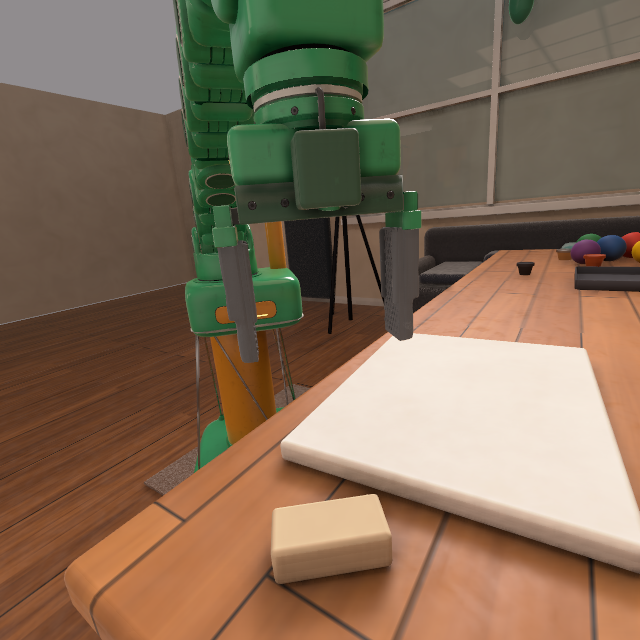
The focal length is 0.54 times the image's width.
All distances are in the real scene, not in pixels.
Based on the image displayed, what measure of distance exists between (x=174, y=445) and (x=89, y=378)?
4.534 feet

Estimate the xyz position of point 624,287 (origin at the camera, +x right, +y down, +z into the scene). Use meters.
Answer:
(0.725, -0.077, 0.852)

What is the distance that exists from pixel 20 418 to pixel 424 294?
105.32 inches

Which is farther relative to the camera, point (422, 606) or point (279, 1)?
point (422, 606)

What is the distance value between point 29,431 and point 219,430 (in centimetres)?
145.6

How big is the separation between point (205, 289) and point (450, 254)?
2544mm

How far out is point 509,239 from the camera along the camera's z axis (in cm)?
272.1

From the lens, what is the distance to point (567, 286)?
3.118ft

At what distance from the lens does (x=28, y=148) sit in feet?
15.949

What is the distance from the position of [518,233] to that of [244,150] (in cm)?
297.5

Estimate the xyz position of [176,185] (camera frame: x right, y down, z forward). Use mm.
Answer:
(-2688, -2520, 6710)

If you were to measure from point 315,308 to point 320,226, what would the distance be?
940mm

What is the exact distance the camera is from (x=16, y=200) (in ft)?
15.764

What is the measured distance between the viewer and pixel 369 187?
0.664 feet

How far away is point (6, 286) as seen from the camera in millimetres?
4798

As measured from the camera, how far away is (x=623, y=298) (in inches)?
31.53

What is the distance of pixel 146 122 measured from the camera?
20.161 ft

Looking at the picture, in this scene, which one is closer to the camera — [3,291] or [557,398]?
[557,398]

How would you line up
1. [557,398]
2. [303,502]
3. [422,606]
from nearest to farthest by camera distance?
1. [422,606]
2. [303,502]
3. [557,398]

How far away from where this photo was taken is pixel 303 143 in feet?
0.557

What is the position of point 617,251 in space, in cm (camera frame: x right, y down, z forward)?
(100.4, -23.1, 120.9)

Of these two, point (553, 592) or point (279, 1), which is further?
point (553, 592)

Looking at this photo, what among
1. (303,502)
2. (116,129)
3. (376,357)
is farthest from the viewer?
(116,129)
